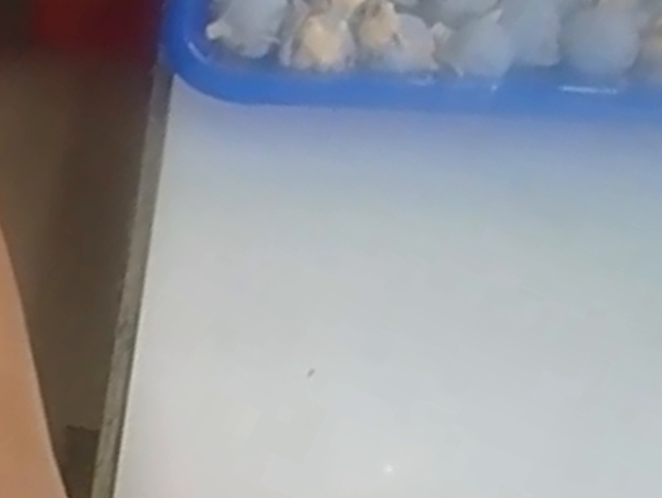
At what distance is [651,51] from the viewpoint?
1.261 ft

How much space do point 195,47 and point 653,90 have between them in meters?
0.158

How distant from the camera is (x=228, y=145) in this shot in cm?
37.7

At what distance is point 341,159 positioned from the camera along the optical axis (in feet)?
1.238

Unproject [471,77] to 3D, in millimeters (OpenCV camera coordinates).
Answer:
(48, -58, 378)

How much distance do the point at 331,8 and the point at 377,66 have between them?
0.088ft

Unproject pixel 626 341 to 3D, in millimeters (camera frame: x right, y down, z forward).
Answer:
(94, 29, 358)

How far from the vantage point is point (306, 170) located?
0.376 metres

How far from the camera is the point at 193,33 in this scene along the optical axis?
384 millimetres

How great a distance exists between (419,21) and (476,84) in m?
0.031

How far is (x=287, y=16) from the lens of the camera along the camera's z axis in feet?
1.254

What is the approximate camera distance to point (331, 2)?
38.6 centimetres

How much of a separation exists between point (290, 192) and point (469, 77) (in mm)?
72

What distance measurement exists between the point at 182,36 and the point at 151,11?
1.014 metres

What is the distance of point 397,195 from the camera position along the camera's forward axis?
14.69 inches

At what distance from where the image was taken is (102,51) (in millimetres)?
1382

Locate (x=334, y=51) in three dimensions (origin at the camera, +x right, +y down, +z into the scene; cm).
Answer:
(0.1, -6.6, 37.4)
